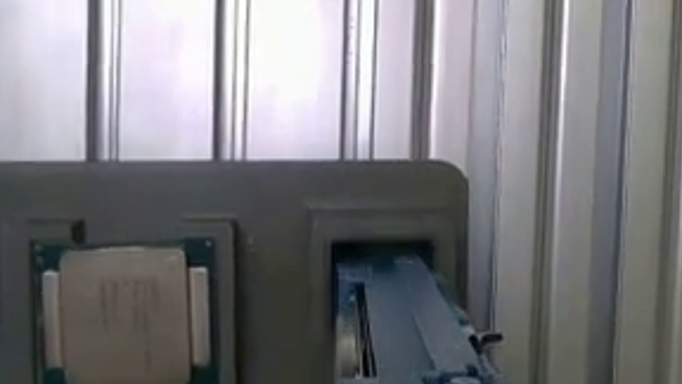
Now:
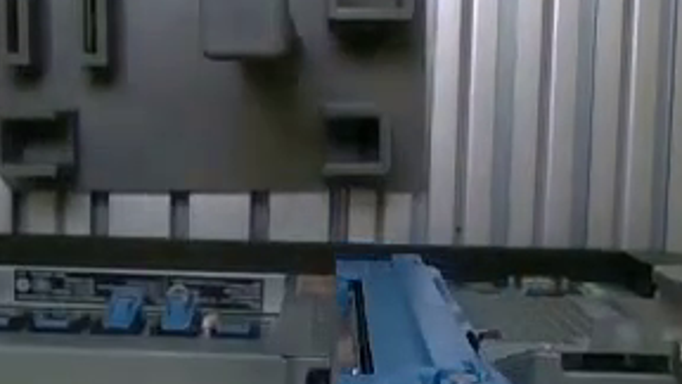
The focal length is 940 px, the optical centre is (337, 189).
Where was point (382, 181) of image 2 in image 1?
out of view
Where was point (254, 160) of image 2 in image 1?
out of view
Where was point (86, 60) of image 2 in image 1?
out of view
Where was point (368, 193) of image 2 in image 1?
out of view
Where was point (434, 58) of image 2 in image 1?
out of view
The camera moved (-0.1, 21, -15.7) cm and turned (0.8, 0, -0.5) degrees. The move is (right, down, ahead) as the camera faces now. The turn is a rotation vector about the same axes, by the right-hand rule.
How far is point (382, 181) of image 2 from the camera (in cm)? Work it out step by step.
Same point in image 1: out of view, so can't triangulate
Estimated depth: about 45.6 cm
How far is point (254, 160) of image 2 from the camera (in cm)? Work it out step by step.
Same point in image 1: out of view, so can't triangulate
Estimated depth: about 45.5 cm
